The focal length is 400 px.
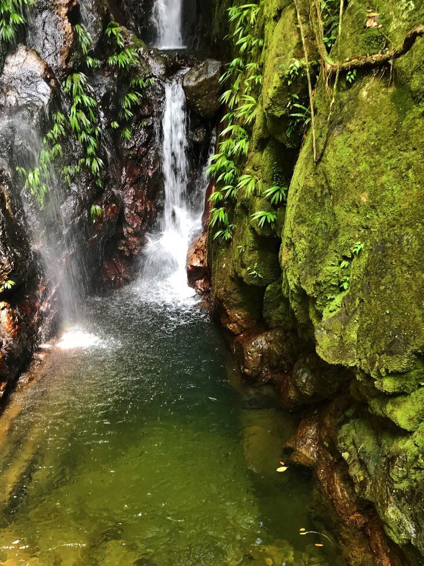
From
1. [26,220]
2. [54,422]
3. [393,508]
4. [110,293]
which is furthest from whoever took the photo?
[110,293]

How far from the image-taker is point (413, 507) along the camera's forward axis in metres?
2.78

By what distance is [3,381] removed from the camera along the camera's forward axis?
5653mm

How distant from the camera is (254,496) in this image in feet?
13.4

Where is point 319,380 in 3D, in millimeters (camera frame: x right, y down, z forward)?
(1226, 1129, 4538)

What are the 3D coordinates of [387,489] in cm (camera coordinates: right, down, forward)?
(138, 163, 306)

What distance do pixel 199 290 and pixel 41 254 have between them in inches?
138

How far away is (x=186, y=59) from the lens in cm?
1084

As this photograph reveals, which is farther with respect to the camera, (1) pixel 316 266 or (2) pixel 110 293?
(2) pixel 110 293

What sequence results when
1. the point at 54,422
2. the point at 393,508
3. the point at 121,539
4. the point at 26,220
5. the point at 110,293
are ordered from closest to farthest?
the point at 393,508
the point at 121,539
the point at 54,422
the point at 26,220
the point at 110,293

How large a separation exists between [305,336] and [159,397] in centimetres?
241

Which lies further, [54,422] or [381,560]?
[54,422]

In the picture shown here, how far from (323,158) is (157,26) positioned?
39.2ft

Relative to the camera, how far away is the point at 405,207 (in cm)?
307

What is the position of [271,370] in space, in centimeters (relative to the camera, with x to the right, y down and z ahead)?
(87, 131, 582)

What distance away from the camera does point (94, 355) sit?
22.4 ft

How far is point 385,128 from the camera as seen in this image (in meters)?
3.27

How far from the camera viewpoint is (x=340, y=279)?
3621 millimetres

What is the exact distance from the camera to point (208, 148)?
34.2ft

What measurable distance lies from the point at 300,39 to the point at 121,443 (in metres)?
4.89

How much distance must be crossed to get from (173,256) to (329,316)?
7008 millimetres

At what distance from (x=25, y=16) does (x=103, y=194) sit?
3.73m

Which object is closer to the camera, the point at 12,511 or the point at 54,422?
the point at 12,511
